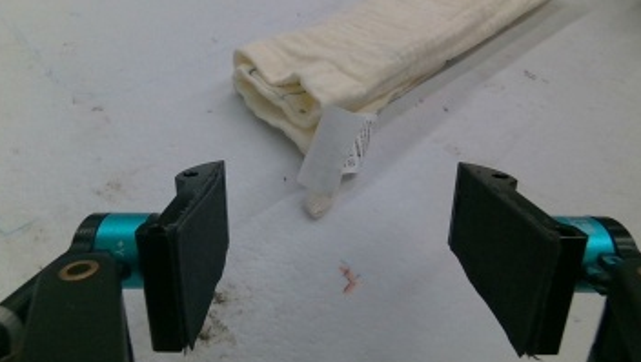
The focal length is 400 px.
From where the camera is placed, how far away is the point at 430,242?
17.0 centimetres

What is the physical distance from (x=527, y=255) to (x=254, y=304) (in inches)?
3.87

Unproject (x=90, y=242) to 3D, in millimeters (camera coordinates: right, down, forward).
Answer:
(-45, 12, 75)

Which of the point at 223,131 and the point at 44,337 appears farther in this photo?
the point at 223,131

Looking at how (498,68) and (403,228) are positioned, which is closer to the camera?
(403,228)

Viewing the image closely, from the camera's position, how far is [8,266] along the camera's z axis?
142mm

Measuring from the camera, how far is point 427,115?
221mm

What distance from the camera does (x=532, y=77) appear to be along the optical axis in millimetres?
255

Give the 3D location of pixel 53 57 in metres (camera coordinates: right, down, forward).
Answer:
(-0.155, -0.072, 0.219)

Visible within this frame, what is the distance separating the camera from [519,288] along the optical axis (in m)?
0.078

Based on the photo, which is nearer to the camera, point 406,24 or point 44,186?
point 44,186

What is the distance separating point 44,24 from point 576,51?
355 mm

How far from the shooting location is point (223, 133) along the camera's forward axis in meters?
0.195

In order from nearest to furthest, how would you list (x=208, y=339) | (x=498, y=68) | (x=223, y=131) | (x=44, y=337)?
(x=44, y=337) → (x=208, y=339) → (x=223, y=131) → (x=498, y=68)

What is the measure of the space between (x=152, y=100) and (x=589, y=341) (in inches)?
8.69

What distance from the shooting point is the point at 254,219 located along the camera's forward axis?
0.167m

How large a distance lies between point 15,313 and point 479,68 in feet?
0.861

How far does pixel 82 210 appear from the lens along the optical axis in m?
0.160

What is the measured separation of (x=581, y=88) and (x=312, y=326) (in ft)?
0.750

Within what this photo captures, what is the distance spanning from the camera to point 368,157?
0.642ft

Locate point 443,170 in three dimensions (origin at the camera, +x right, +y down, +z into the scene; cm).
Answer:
(6.0, -0.5, 19.6)

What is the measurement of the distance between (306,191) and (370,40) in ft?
0.296

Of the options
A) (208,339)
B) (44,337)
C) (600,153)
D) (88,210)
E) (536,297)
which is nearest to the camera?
(44,337)
